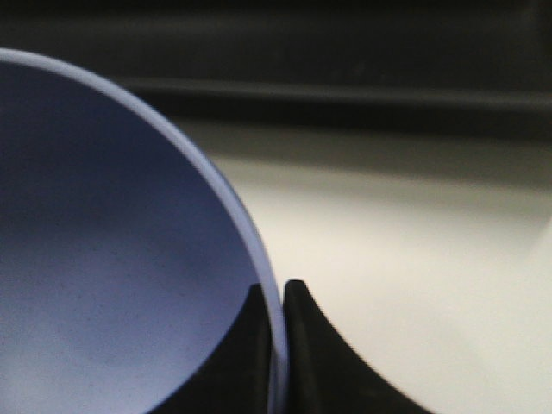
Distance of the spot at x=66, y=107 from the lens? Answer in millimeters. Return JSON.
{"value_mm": 122}
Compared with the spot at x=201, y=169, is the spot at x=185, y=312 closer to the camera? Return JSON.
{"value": false}
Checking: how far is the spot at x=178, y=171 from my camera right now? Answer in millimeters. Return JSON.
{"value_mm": 131}
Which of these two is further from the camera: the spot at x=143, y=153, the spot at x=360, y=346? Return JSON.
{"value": "spot at x=360, y=346"}
